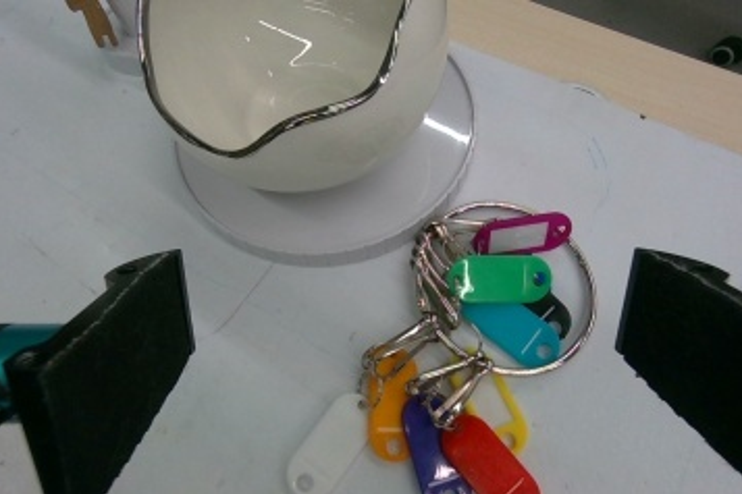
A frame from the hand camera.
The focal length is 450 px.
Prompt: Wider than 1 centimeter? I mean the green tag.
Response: yes

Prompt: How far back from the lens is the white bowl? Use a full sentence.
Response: In camera coordinates, the white bowl has a depth of 25.3 centimeters.

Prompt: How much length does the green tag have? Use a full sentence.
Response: In real life, the green tag is about 4.8 centimeters long.

